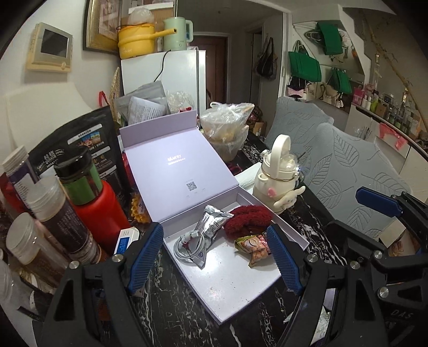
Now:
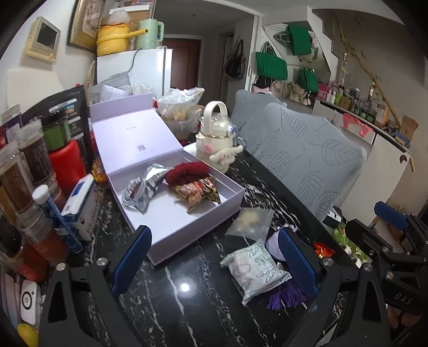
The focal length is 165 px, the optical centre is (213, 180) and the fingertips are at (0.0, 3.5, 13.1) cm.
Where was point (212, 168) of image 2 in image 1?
[274, 214]
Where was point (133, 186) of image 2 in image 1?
[188, 238]
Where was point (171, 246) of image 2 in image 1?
[239, 310]
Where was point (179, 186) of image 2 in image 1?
[241, 238]
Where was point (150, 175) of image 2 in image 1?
[208, 225]
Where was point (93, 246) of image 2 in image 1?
[148, 304]
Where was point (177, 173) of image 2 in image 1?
[239, 225]
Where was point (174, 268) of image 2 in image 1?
[239, 325]
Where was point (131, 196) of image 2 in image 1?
[184, 246]
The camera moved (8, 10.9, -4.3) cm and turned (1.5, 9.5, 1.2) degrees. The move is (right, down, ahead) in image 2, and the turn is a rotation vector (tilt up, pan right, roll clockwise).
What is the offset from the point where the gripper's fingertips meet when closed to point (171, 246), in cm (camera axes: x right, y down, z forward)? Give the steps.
Same point in image 1: (239, 310)
Lens distortion: too large to triangulate
Depth ≈ 24.3 cm
Right of the camera ≈ -6.7 cm
Down from the camera ≈ 10.6 cm
From the fingertips = (right, down, depth) − fingertips = (-6.7, 10.6, 24.3) − (0.0, 3.5, 13.1) = (-6.7, 7.1, 11.2) cm
Between the fingers? no
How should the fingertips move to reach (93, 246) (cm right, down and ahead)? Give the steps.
Same point in image 1: (148, 304)
Lens distortion: too large to triangulate
Depth ≈ 23.4 cm
Right of the camera ≈ -22.9 cm
Down from the camera ≈ 12.7 cm
From the fingertips = (right, down, depth) − fingertips = (-22.9, 12.7, 23.4) − (0.0, 3.5, 13.1) = (-22.9, 9.2, 10.3) cm
Between the fingers? no
